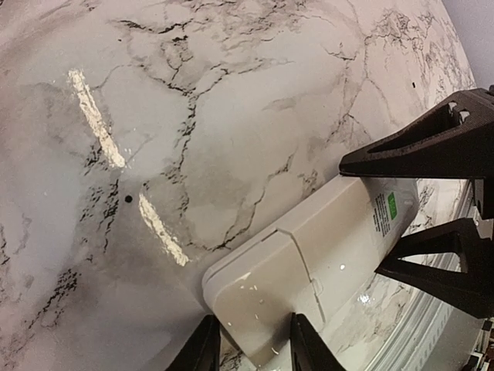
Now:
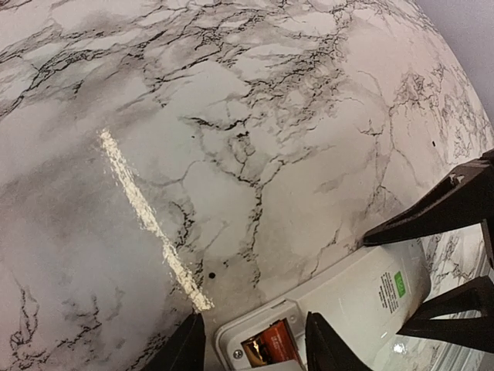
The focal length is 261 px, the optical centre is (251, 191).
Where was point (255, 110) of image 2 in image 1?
[198, 15]
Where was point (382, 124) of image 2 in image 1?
[355, 51]
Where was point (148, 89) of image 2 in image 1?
out of view
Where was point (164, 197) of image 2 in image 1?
[78, 107]
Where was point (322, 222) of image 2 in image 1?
[271, 145]
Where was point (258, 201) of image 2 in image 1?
[191, 112]
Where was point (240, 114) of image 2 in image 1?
[180, 17]
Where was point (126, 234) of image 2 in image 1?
[34, 151]
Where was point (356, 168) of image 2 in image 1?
[319, 90]
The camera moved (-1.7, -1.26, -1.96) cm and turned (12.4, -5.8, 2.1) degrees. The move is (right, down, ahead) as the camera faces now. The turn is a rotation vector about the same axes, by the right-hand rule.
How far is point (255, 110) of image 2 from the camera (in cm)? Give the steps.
In image 1: (198, 15)
Lens distortion: too large to triangulate
Estimated depth ≈ 13.2 cm
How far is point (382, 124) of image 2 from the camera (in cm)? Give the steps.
In image 1: (355, 51)
Lens distortion: too large to triangulate
Estimated depth ≈ 17.7 cm
